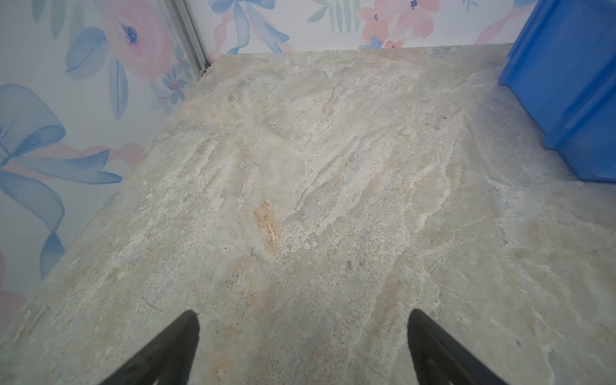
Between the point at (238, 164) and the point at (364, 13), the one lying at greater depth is the point at (364, 13).
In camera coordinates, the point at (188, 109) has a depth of 359 mm.
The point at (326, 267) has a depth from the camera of 187 mm.
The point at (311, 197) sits 232 mm from the camera.
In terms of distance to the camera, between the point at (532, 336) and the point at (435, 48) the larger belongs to the point at (435, 48).
